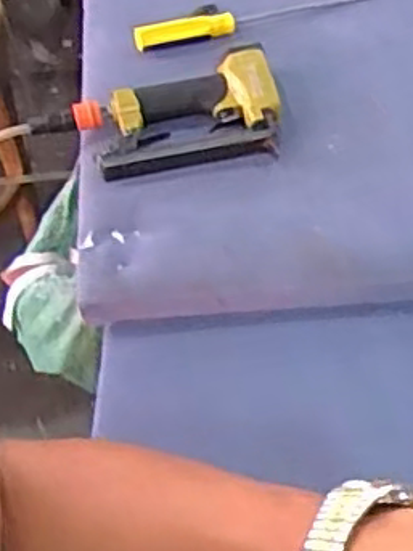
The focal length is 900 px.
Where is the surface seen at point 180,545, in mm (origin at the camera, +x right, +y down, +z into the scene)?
(-10, 105, 362)

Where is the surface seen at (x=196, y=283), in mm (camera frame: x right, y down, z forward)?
(-9, 7, 874)

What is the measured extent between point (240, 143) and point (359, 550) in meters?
0.648

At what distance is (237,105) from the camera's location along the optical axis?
0.941m

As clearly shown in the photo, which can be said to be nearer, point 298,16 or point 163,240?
point 163,240

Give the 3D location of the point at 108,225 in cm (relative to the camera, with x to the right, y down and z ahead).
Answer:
(-9.7, -5.0, 90.0)

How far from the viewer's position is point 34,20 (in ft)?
8.150

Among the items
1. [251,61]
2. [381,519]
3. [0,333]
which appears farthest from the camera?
[0,333]

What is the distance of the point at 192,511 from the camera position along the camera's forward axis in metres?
0.362

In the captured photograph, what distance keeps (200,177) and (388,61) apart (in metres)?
0.260

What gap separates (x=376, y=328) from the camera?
0.866 m

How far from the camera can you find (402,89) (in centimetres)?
96.2

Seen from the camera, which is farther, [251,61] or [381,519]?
[251,61]

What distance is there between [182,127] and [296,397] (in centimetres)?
30.3

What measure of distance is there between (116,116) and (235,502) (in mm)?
655

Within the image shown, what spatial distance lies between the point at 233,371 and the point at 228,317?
56 mm

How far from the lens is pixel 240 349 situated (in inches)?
34.64

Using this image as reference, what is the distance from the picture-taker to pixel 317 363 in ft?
2.893

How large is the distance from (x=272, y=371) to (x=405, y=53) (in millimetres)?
394

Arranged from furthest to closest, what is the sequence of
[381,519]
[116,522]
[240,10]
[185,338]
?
[240,10] > [185,338] > [116,522] > [381,519]

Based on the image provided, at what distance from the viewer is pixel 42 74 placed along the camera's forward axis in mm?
2223

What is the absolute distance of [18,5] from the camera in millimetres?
2462
